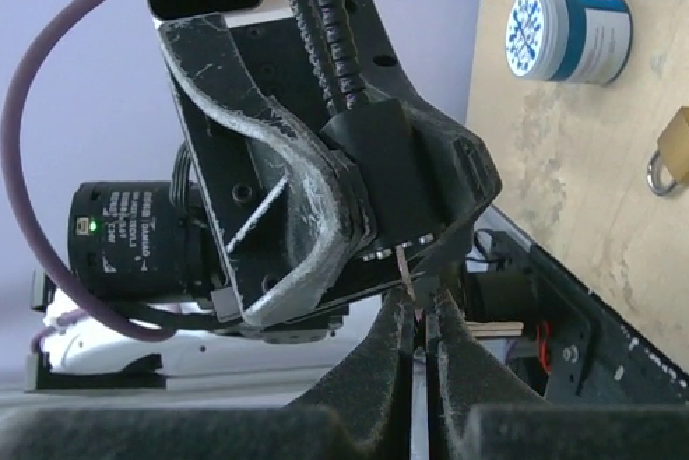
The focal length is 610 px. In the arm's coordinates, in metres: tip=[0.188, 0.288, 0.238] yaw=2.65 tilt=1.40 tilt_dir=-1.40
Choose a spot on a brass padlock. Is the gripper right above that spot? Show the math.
Brass padlock: at (685, 144)
Where the gripper would land: right of the image
Gap right in the image ≈ -0.163 m
Gap up in the image ≈ 0.069 m
Image right, in the arm's axes = (cos(yaw), sin(yaw)) = (cos(2.65), sin(2.65)) = (-0.882, 0.472)
Image up, in the arm's axes = (-sin(yaw), cos(yaw)) = (-0.472, -0.882)
Move = gap right × image right + gap up × image up = -0.163 × (-0.882, 0.472) + 0.069 × (-0.472, -0.882) = (0.111, -0.138) m
Goal = tip + move = (0.188, 0.288) + (0.111, -0.138) = (0.299, 0.150) m
Distance to move = √(0.111² + (-0.138)²) = 0.177 m
Lined up (within 0.02 m)? 0.177 ≥ 0.02, so no
